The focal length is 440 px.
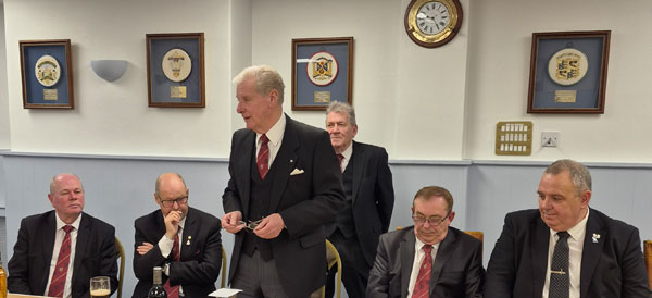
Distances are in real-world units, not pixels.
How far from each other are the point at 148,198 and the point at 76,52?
1.31 m

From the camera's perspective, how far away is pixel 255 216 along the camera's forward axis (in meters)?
1.75

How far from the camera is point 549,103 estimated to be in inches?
120

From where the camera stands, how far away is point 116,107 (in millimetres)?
3553

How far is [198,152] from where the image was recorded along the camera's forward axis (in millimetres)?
3463

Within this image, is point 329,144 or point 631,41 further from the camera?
point 631,41

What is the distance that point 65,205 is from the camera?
237 centimetres

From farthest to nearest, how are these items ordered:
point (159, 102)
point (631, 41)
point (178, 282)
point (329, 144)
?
1. point (159, 102)
2. point (631, 41)
3. point (178, 282)
4. point (329, 144)

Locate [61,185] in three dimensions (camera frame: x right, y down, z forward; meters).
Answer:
(-1.41, 0.19, 2.37)

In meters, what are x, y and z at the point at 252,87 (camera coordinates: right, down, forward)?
(-0.27, -0.23, 1.66)

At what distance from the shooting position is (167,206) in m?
2.34

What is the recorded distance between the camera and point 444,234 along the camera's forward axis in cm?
206

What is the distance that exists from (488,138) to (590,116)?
670mm

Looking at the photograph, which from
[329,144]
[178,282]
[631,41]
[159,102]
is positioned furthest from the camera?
[159,102]

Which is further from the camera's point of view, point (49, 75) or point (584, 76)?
point (49, 75)

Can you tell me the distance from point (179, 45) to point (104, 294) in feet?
7.28

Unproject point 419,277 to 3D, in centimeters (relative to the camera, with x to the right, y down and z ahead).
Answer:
(43, 59, 205)

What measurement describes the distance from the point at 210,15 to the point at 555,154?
2683 millimetres

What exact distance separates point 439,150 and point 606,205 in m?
1.17

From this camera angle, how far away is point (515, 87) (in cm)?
311

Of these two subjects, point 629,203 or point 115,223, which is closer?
point 629,203

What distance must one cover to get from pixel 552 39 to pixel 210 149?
8.47 ft

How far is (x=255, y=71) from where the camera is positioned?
1.68 meters
